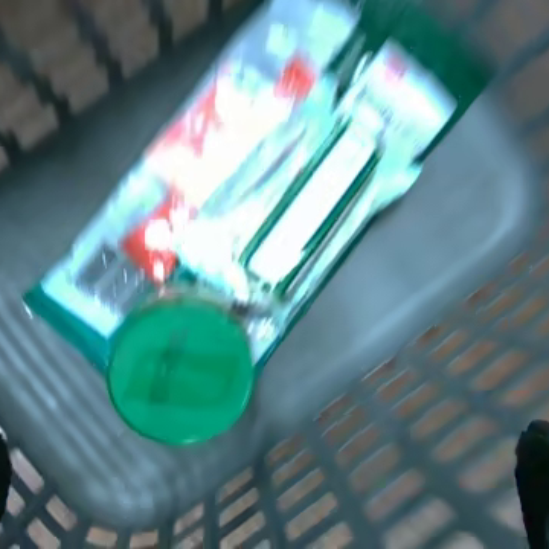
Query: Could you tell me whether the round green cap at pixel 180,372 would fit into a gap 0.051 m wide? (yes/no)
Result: no
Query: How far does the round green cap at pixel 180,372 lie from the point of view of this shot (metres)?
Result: 0.217
